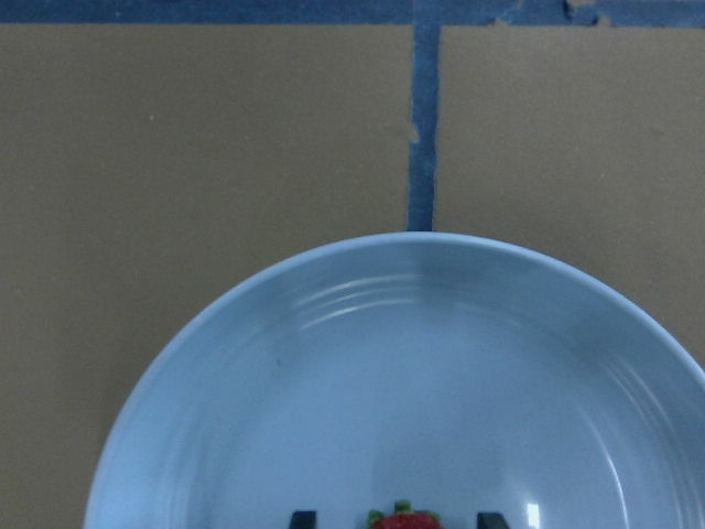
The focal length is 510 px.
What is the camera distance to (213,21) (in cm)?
18.2

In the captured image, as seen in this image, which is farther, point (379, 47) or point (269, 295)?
point (379, 47)

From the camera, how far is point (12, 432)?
17.9cm

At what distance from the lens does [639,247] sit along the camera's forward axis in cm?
16.9

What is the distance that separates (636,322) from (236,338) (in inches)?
4.65

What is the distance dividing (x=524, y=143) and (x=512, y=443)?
0.100 metres

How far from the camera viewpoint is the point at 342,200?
176 mm

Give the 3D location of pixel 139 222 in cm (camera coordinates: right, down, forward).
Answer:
(-7.6, -1.4, 18.0)

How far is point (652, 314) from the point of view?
168mm

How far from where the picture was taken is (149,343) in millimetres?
177

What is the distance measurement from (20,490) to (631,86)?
0.253 meters

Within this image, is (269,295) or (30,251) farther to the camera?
(30,251)

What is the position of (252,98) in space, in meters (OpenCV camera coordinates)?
(-0.036, -0.058, 0.179)

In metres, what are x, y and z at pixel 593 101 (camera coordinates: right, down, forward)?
(0.081, -0.055, 0.172)

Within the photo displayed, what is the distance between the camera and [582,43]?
17.4 cm

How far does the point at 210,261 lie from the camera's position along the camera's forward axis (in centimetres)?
17.7

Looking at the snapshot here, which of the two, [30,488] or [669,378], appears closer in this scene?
[669,378]

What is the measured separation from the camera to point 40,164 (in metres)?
0.183

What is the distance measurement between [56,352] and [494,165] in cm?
16.6

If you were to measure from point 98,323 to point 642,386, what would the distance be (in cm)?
17.9

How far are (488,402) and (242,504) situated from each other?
3.46 inches
